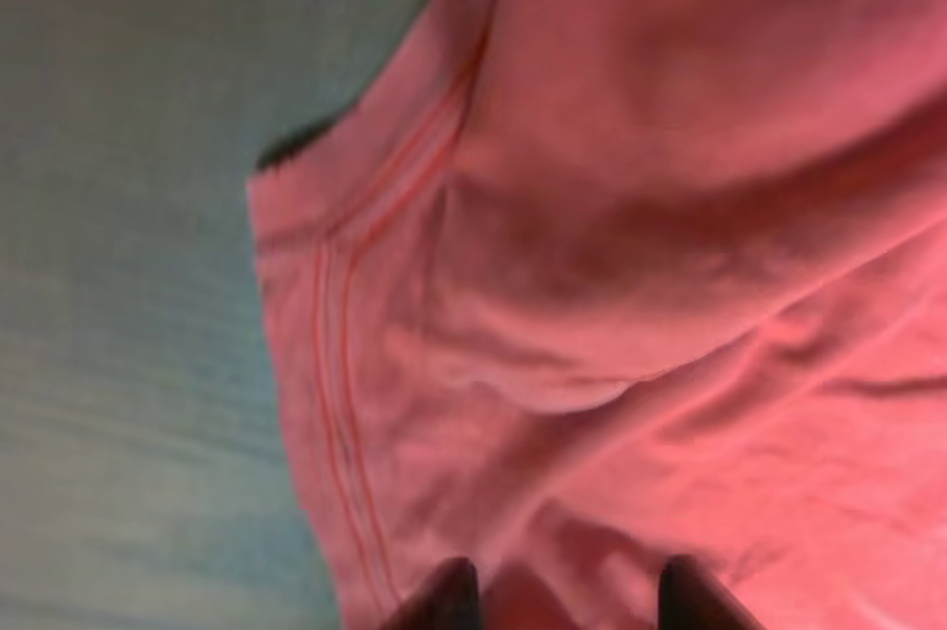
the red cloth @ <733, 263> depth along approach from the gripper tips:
8.9 cm
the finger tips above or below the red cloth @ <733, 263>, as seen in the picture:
below
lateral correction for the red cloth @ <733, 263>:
right
